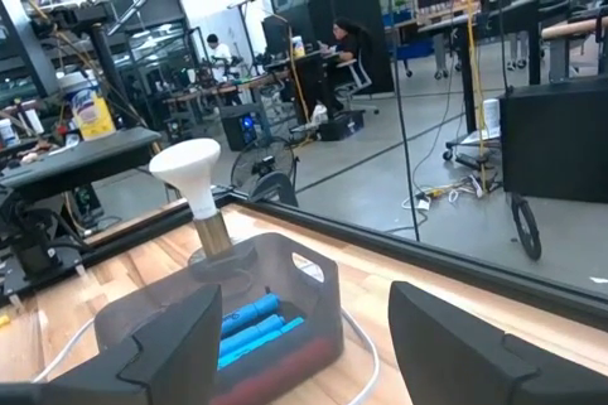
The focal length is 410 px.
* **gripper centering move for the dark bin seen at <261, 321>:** 1.9 cm left, then 17.8 cm down
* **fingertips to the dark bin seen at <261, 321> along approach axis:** 26.3 cm
